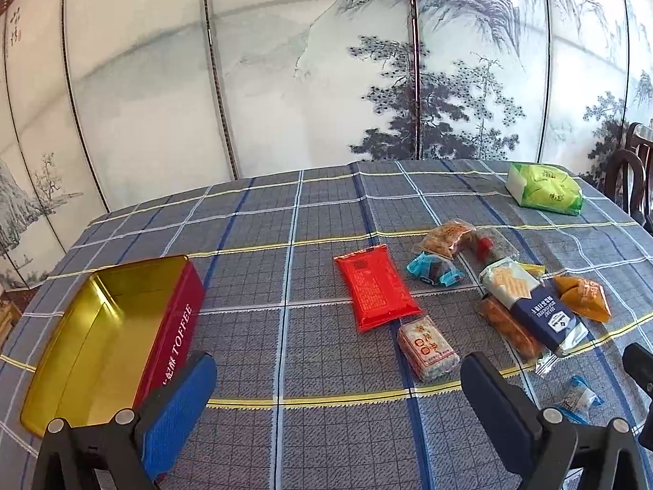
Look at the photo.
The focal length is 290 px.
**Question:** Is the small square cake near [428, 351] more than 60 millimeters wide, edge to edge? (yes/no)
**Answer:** no

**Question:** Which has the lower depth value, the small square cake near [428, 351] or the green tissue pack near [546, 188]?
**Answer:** the small square cake

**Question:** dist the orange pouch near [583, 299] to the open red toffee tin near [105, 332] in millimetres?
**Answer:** 556 millimeters

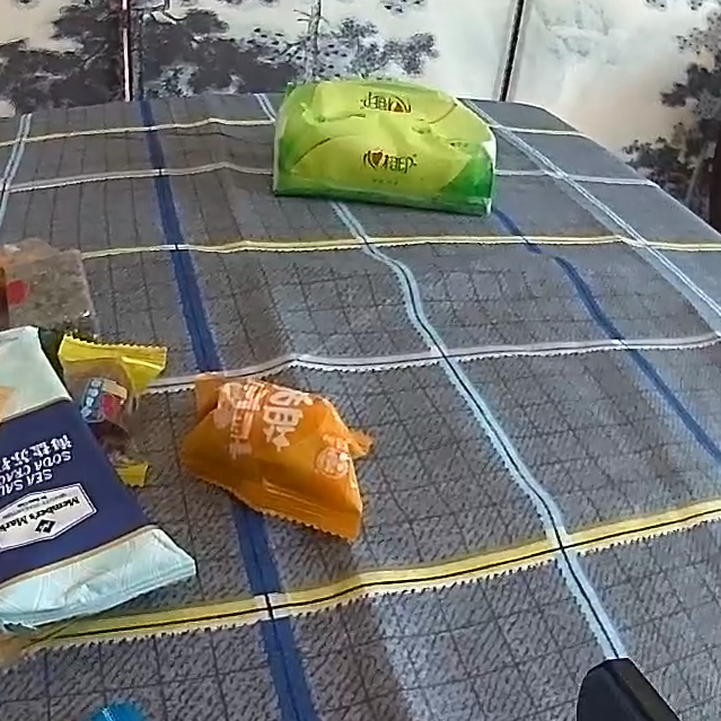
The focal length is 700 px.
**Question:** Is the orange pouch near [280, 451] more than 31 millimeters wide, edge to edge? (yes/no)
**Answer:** yes

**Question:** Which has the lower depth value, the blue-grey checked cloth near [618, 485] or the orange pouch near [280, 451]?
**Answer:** the orange pouch

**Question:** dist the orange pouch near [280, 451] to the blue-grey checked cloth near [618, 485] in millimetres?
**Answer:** 136 millimeters

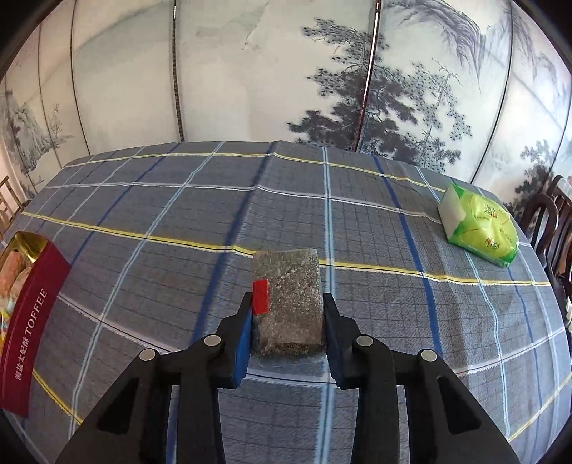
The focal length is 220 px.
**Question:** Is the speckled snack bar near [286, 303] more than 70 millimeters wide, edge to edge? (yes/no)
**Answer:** no

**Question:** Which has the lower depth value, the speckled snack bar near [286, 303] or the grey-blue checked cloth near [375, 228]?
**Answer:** the speckled snack bar

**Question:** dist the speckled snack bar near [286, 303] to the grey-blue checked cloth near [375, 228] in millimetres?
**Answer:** 188 millimeters

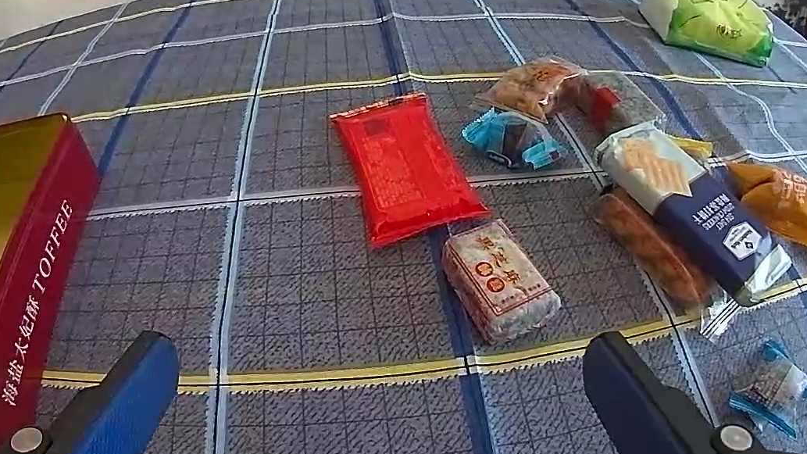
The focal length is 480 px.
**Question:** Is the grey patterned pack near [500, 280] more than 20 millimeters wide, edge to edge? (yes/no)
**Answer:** yes

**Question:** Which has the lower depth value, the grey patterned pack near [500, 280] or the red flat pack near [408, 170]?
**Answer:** the grey patterned pack

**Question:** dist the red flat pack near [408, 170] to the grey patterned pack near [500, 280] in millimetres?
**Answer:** 87 millimeters

